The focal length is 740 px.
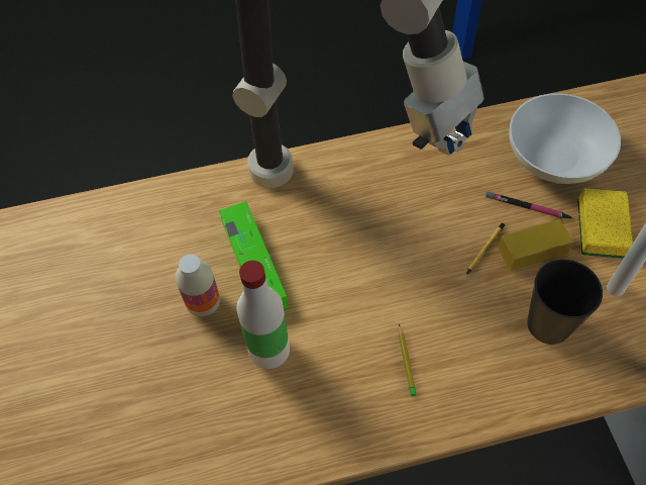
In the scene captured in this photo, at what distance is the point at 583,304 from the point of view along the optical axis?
3.392 feet

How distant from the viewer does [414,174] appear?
1236 millimetres

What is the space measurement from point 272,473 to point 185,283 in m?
0.28

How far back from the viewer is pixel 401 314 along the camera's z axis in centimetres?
110.0

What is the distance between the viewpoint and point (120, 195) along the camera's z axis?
1.23 m

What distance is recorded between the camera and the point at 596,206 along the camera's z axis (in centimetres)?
115.3

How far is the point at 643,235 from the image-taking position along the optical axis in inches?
38.50

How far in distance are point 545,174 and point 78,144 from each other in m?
1.77

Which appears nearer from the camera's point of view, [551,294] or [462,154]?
[551,294]

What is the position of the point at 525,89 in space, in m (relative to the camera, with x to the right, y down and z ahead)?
(0.699, -0.528, 2.552)

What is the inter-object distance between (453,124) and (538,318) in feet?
0.99

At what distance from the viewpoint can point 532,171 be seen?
3.865 ft

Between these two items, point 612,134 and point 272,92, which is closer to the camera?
point 272,92

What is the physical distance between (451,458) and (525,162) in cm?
99.1

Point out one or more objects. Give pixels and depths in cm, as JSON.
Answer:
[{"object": "cup", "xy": [564, 297], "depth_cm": 106.8}, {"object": "pen", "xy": [407, 363], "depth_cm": 105.0}, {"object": "sponge", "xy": [605, 222], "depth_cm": 113.7}, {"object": "bottle", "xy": [197, 286], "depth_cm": 103.8}]

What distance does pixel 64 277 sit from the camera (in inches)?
45.26

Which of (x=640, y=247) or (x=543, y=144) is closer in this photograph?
(x=640, y=247)

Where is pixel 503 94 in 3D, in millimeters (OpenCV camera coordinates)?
(620, -509, 2542)
